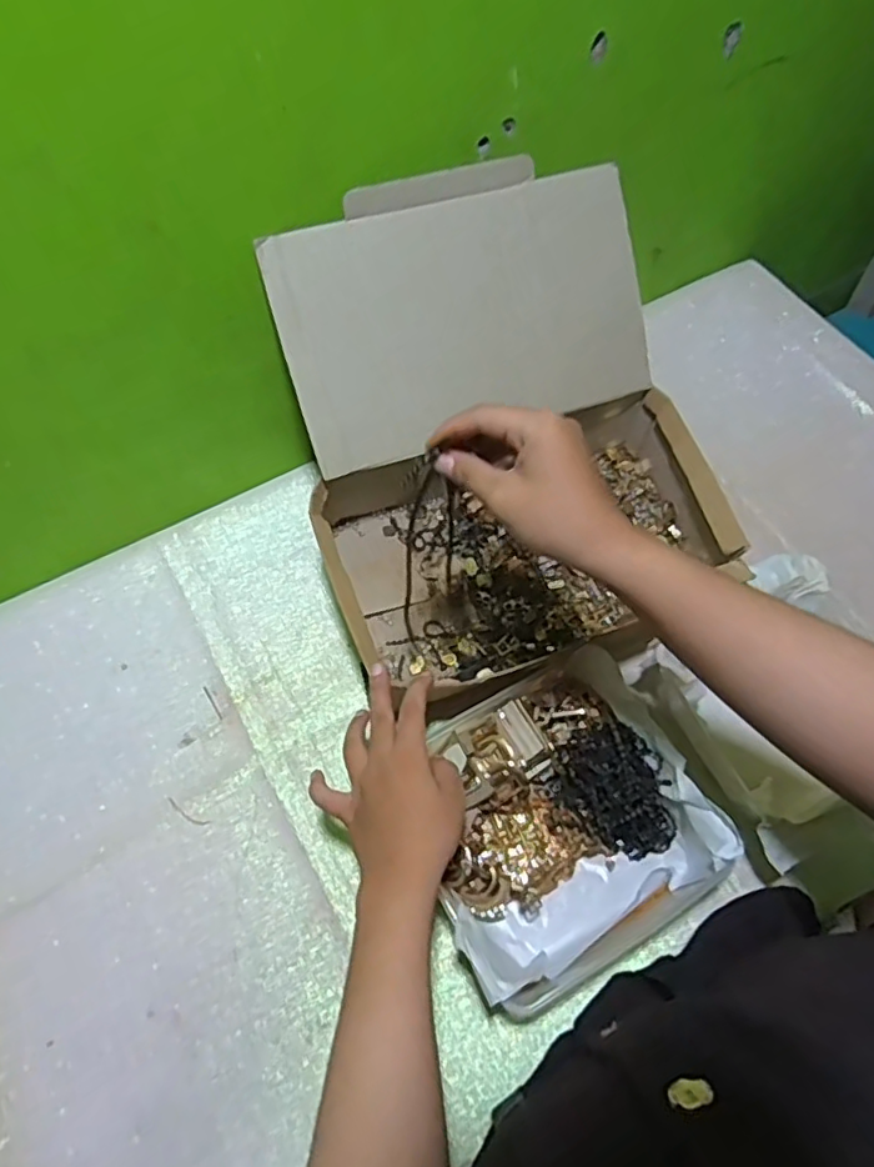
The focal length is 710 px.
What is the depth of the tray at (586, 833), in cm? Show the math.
Edges: (441, 906), (677, 749)
Physical size: about 21.7 cm
Size in the image = sqrt((677 - 441)^2 + (906 - 749)^2) = 283 px
Depth = focal length * physical size / size in the image = 710 * 21.7 / 283 = 54.4 cm
